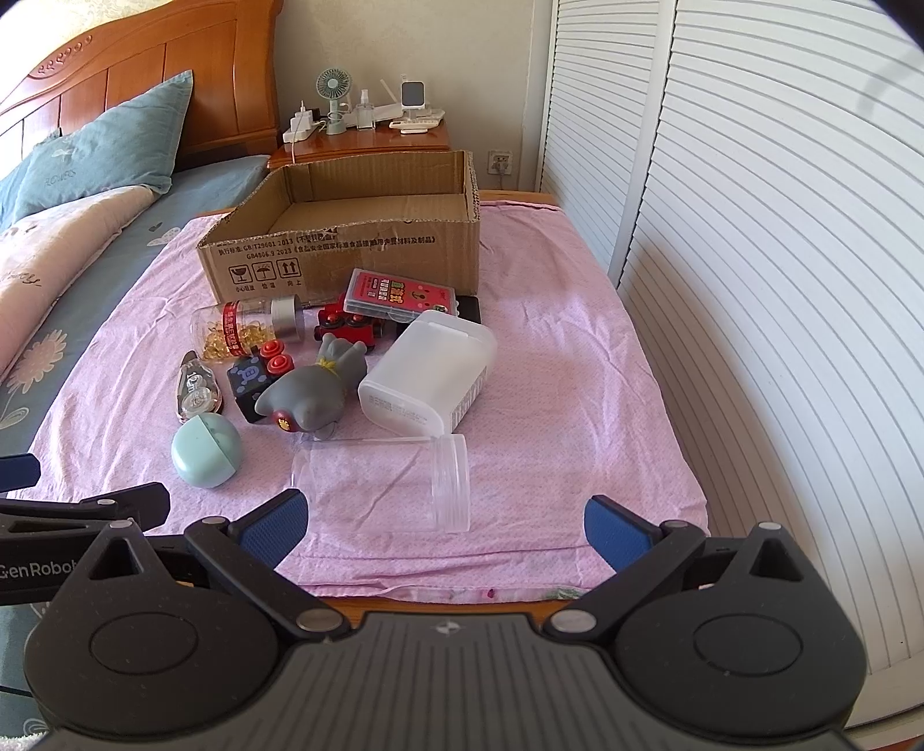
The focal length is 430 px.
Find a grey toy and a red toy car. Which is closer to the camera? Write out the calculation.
Grey toy: at (306, 400), depth ≈ 25.0 cm
Red toy car: at (351, 327), depth ≈ 32.0 cm
Comparison: 25.0 < 32.0
Answer: grey toy
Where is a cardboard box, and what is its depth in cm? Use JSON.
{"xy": [290, 249], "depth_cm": 33.1}
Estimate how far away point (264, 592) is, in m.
0.061
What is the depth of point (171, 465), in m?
0.262
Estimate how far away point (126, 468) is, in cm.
25.8
